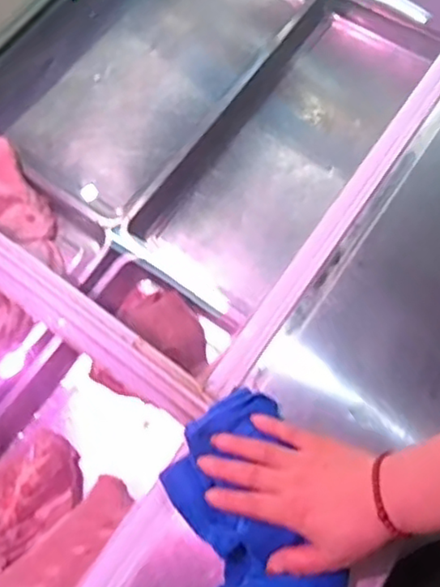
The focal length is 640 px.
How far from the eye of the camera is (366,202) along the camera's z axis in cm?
70.8

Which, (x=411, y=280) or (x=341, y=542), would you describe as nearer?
(x=341, y=542)

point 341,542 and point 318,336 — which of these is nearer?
point 341,542

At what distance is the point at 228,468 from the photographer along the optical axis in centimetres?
60.2

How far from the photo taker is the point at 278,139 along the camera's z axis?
1023mm

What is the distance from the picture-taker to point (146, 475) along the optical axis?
2.924 ft

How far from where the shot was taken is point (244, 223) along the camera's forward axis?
984 millimetres

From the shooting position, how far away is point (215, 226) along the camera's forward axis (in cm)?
98.5

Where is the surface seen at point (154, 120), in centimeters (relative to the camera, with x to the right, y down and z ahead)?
(-11.1, -29.7, 106.0)

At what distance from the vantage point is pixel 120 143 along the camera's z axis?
1045 mm

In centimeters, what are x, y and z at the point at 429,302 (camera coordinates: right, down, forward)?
(21.8, 0.6, 65.5)

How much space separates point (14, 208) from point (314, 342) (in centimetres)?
56.0

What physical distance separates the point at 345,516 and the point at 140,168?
26.20 inches

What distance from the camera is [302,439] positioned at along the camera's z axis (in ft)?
1.958

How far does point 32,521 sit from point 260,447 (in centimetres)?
41.2

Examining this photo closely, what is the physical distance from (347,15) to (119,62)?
0.409 m

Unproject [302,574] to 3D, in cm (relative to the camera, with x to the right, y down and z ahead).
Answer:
(7.0, 22.9, 55.8)

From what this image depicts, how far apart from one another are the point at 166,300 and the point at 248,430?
34.2cm

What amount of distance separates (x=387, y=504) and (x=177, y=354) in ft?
1.406

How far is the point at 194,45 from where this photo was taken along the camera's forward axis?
3.592 feet
